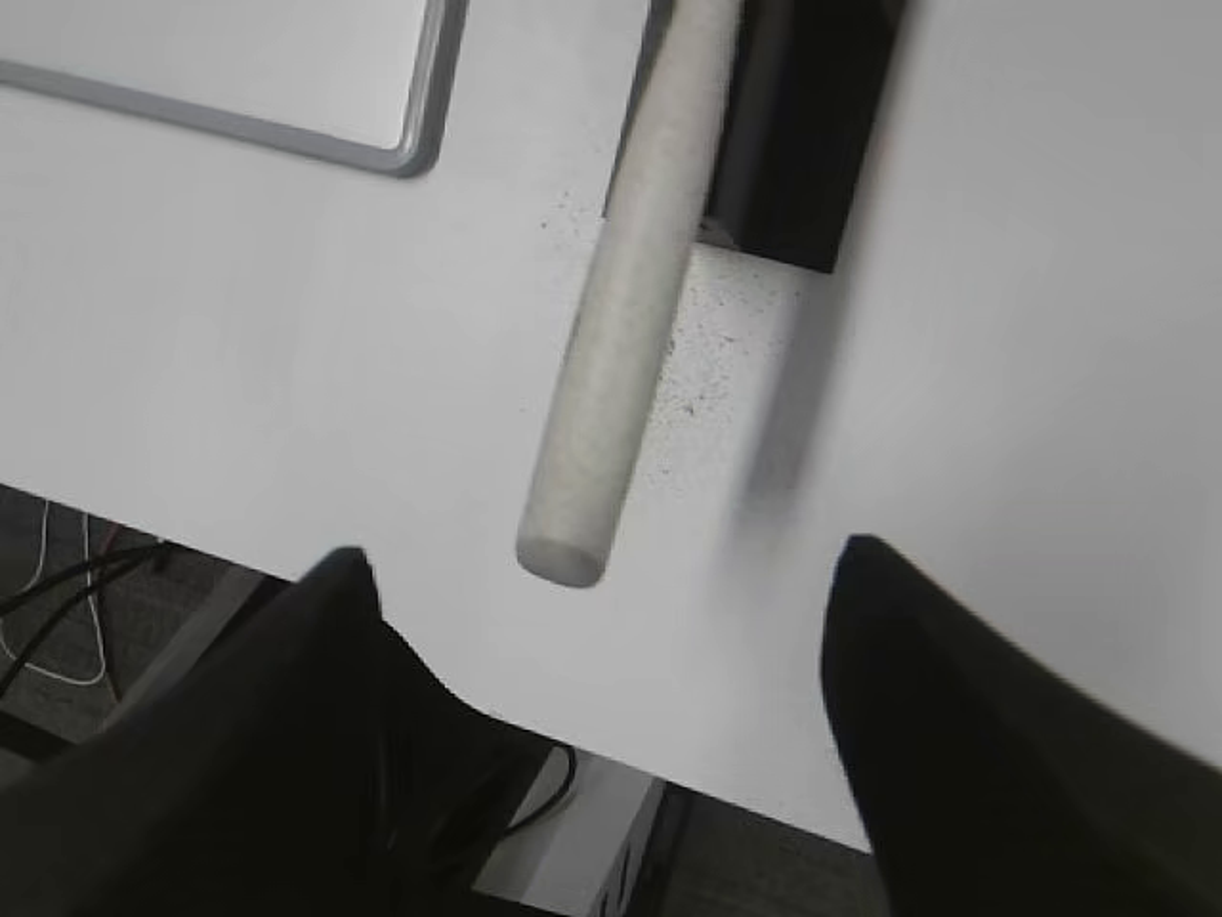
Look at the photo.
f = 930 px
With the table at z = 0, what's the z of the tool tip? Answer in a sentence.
The tool tip's height over the table is 20.0 centimetres.
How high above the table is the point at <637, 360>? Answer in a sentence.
Measured up from the table, the point at <637, 360> is at 14.3 centimetres.
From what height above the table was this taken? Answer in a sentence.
The lens's height over the table is 31.5 centimetres.
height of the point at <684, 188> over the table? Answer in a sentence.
Measured up from the table, the point at <684, 188> is at 13.7 centimetres.
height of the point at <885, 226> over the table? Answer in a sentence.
The point at <885, 226> is 0.0 centimetres above the table.
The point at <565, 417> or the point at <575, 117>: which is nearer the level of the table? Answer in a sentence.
The one that's lower is the point at <575, 117>.
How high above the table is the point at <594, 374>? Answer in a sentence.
Relative to the table, the height of the point at <594, 374> is 14.6 centimetres.
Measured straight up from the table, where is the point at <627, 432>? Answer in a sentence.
Measured up from the table, the point at <627, 432> is at 14.3 centimetres.
